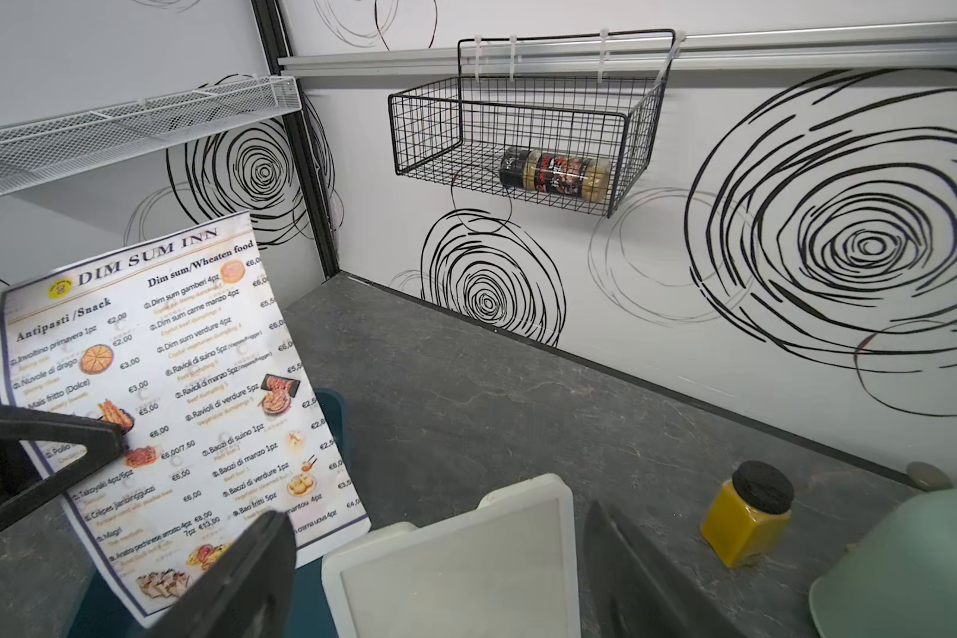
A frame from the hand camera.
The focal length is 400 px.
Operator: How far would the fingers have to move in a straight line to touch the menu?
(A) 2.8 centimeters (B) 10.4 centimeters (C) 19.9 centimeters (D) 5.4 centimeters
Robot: (C) 19.9 centimeters
